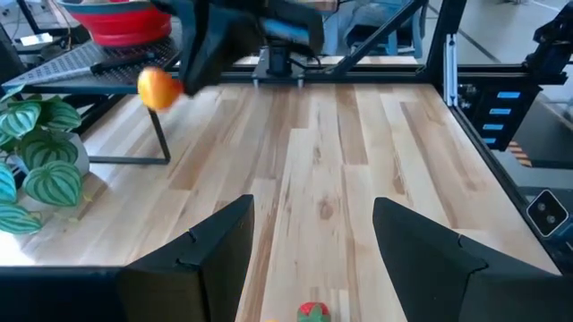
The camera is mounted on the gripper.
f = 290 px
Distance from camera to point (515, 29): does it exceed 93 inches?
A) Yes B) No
A
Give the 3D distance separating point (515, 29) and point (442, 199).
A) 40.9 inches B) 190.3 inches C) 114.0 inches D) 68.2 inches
B
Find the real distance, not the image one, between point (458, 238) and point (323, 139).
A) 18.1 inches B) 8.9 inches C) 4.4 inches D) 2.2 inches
A
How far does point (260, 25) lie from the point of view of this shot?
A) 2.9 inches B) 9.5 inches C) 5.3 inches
B
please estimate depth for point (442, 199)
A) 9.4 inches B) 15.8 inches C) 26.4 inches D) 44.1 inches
B
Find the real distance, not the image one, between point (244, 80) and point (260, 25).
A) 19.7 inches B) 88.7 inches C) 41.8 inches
A
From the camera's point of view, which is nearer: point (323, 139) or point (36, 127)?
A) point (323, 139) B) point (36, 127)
B
